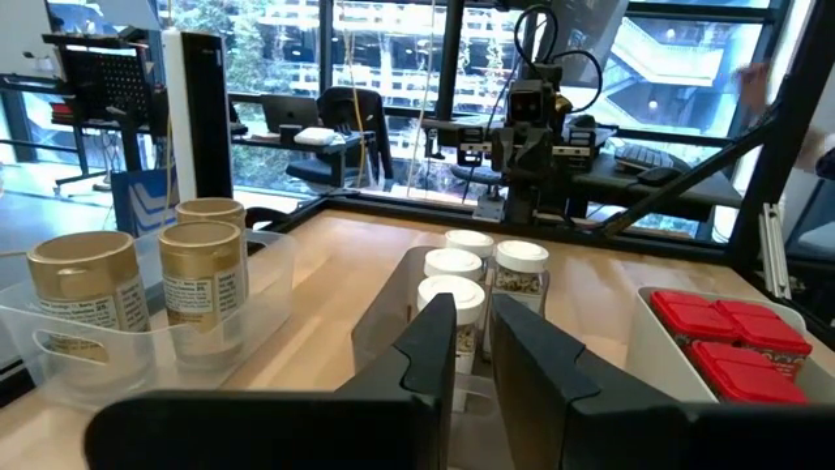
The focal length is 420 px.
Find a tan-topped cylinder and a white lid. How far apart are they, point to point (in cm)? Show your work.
Tan-topped cylinder: pixel (198, 243), depth ≈ 33.4 cm
White lid: pixel (519, 255), depth ≈ 34.7 cm
Gap in the image plane ≈ 25.8 cm
Depth gap = 34.7 - 33.4 = 1.3 cm
Straight-line distance = sqrt(gap in the image plane^2 + depth gap^2) = sqrt(25.8^2 + 1.3^2) = 25.8 cm
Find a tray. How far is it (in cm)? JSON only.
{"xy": [80, 383], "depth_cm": 28.6}
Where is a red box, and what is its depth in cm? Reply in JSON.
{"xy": [770, 337], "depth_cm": 30.5}
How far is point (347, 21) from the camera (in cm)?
243.9
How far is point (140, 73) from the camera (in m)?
2.181
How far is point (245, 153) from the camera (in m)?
2.752
